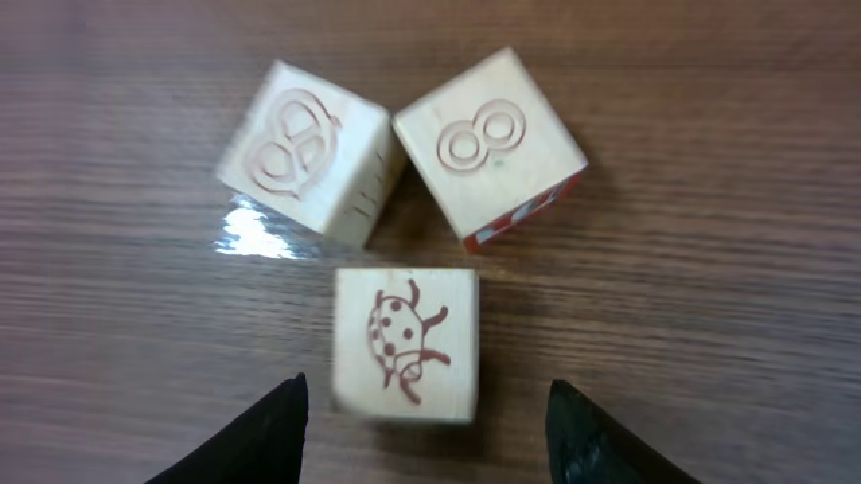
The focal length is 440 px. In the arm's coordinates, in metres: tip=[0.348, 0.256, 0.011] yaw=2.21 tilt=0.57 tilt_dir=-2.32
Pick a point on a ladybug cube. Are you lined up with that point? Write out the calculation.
Ladybug cube: pixel (405, 377)
Where the gripper would land: (425, 401)
Gap right in the image ≈ -0.004 m
Gap up in the image ≈ 0.007 m
Image right, in the arm's axes = (cos(yaw), sin(yaw)) = (cos(2.21), sin(2.21)) = (-0.597, 0.803)
Image up, in the arm's axes = (-sin(yaw), cos(yaw)) = (-0.803, -0.597)
Move = gap right × image right + gap up × image up = -0.004 × (-0.597, 0.803) + 0.007 × (-0.803, -0.597) = (-0.003, -0.007) m
Goal = tip + move = (0.348, 0.256) + (-0.003, -0.007) = (0.345, 0.249) m
Length of the move = √((-0.003)² + (-0.007)²) = 0.008 m
Lined up (within 0.02 m)? 0.008 < 0.02, so yes
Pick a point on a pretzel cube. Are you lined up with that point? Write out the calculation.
Pretzel cube: pixel (315, 156)
Where the gripper would land: (425, 401)
Gap right in the image ≈ -0.023 m
Gap up in the image ≈ 0.052 m
Image right, in the arm's axes = (cos(yaw), sin(yaw)) = (cos(2.21), sin(2.21)) = (-0.597, 0.803)
Image up, in the arm's axes = (-sin(yaw), cos(yaw)) = (-0.803, -0.597)
Move = gap right × image right + gap up × image up = -0.023 × (-0.597, 0.803) + 0.052 × (-0.803, -0.597) = (-0.028, -0.050) m
Goal = tip + move = (0.348, 0.256) + (-0.028, -0.050) = (0.320, 0.206) m
Length of the move = √((-0.028)² + (-0.050)²) = 0.057 m
Lined up (within 0.02 m)? 0.057 ≥ 0.02, so no
